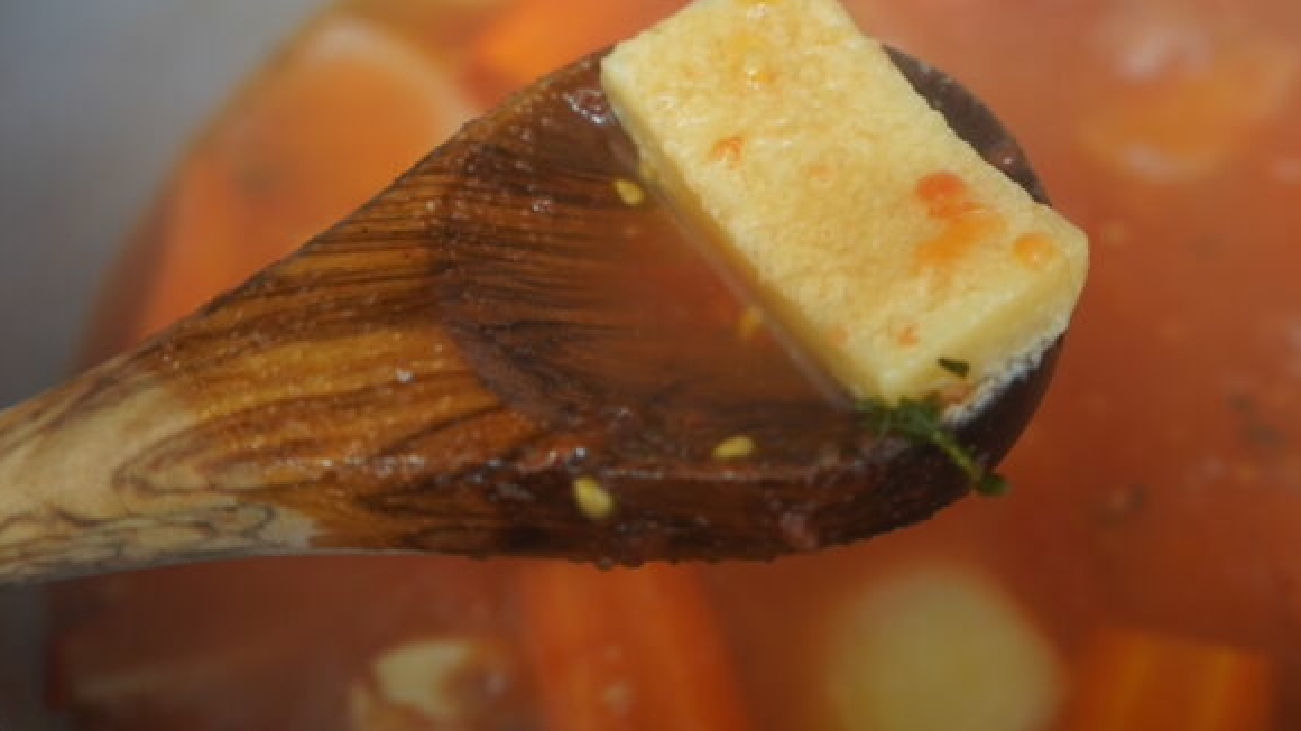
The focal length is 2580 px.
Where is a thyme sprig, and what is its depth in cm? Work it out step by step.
Location: (929, 433)
Opposite edges: (862, 400), (1008, 487)
Size in pixels = √((1008 − 862)² + (487 − 400)²) = 170 px
Real size ≈ 1.6 cm
Distance from the camera = focal length × real size / size in pixels = 2580 × 1.6 / 170 = 24.3 cm
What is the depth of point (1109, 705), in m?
0.29
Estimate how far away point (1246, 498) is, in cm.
31.2
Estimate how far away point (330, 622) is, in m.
0.30
